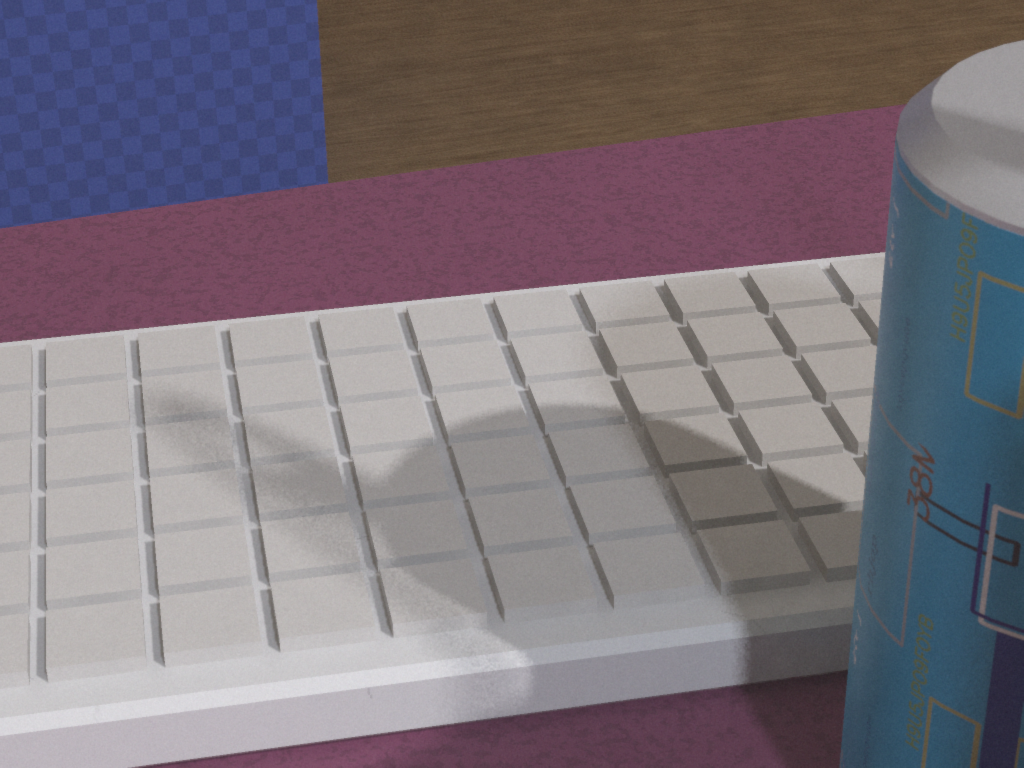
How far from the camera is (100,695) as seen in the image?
33.3 centimetres

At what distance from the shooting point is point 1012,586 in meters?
0.264

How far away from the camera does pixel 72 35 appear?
86.20 inches

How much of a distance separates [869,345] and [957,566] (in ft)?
0.530

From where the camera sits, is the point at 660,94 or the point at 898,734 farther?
the point at 660,94

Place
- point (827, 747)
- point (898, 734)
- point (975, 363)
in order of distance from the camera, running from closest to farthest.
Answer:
point (975, 363) → point (898, 734) → point (827, 747)

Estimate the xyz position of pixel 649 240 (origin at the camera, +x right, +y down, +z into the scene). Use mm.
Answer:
(34, -35, 504)

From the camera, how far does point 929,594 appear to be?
27.6cm

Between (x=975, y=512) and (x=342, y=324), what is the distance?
197mm

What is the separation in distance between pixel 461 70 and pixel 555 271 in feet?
7.277

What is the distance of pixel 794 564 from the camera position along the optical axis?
1.171 ft

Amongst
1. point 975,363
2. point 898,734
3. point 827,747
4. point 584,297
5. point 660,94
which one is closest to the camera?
point 975,363

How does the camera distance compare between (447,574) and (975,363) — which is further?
(447,574)

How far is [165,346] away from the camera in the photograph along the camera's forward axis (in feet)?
1.400

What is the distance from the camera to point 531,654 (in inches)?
13.47

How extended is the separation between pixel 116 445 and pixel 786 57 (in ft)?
7.835

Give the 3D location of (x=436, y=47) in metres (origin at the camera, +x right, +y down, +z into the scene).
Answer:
(-0.101, -0.450, 2.746)

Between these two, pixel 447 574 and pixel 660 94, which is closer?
pixel 447 574

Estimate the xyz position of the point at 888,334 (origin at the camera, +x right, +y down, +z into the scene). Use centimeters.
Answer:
(5.0, -0.7, 27.3)

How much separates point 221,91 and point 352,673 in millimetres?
1989

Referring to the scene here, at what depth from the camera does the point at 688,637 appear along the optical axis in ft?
1.136

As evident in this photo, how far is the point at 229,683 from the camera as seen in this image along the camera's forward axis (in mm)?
335
